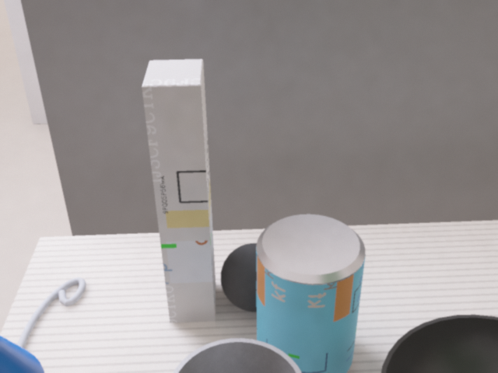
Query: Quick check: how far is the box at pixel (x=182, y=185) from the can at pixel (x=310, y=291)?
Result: Measured point to point, the box at pixel (x=182, y=185) and the can at pixel (x=310, y=291) are 116mm apart.
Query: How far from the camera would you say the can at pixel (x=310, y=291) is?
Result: Looking through the camera, the can at pixel (x=310, y=291) is about 374mm away.
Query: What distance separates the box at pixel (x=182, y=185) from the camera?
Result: From the viewpoint of this photo, the box at pixel (x=182, y=185) is 415mm away.
